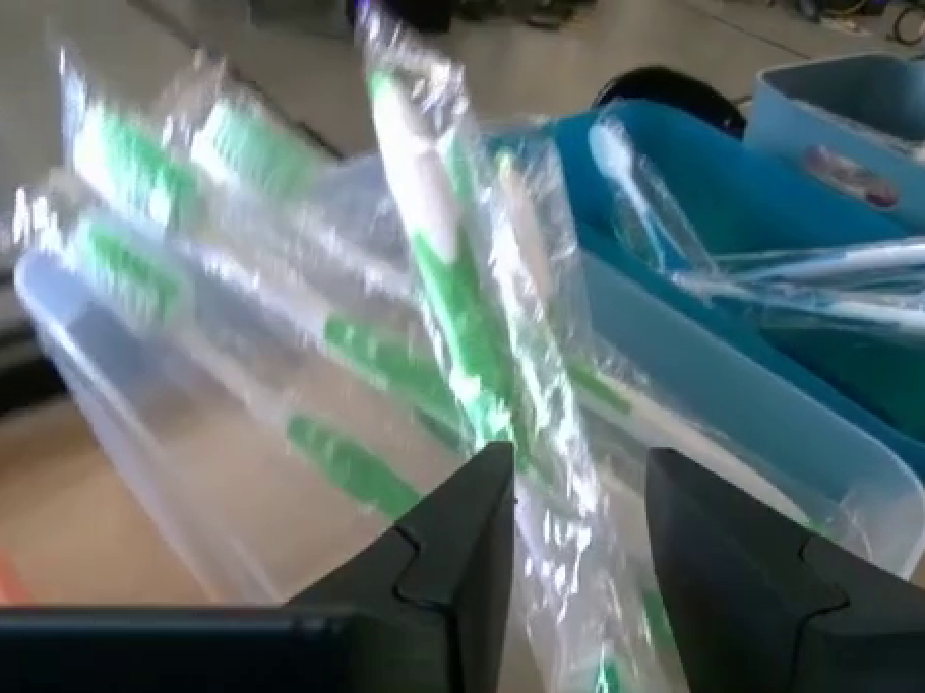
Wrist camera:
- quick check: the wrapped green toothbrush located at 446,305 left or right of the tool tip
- Left.
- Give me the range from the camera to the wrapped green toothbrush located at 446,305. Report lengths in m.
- ~0.15 m.
